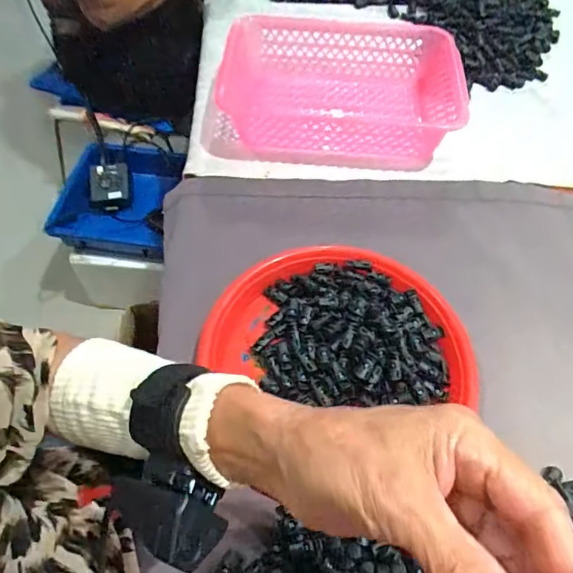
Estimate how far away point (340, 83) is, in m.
0.617
